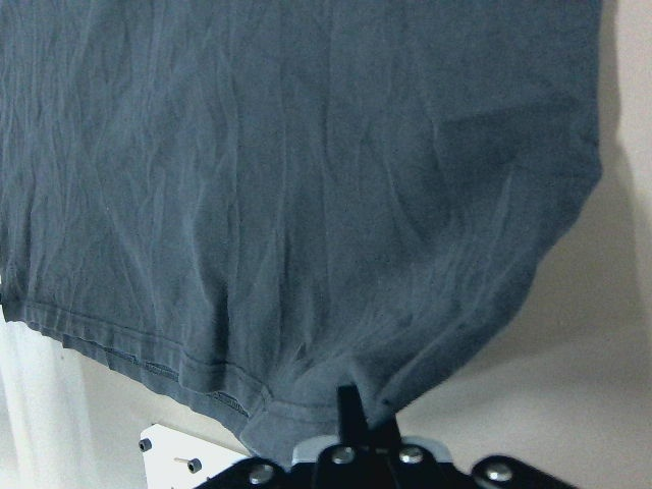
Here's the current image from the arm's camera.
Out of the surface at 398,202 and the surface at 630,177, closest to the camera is the surface at 630,177.
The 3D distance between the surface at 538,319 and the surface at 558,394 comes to 1.3 inches.
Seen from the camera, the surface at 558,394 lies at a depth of 7.6 inches.
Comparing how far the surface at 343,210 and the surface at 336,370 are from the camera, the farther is the surface at 343,210.
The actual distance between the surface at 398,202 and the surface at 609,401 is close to 4.5 inches.
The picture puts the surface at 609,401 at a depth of 7.2 inches.
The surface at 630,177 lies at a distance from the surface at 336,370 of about 5.0 inches.
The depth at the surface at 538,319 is 7.6 inches.
